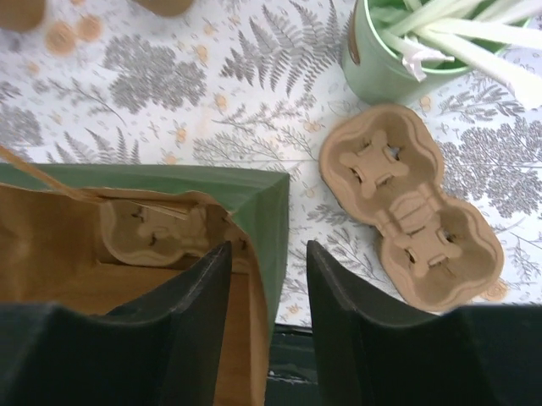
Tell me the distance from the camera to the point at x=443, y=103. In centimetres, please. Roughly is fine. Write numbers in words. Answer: thirty-six centimetres
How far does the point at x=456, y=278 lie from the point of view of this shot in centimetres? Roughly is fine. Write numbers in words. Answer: thirty-four centimetres
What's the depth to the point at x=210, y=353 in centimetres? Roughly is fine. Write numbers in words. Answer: ten centimetres
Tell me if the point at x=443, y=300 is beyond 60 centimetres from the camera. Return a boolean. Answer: false
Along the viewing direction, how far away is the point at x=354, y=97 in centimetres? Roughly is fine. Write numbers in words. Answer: thirty-seven centimetres
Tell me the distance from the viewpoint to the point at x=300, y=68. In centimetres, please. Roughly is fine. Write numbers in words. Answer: thirty-seven centimetres
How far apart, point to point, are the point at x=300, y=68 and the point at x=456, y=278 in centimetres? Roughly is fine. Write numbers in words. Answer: twenty-eight centimetres
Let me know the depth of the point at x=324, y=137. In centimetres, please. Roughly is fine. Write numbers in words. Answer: thirty-eight centimetres
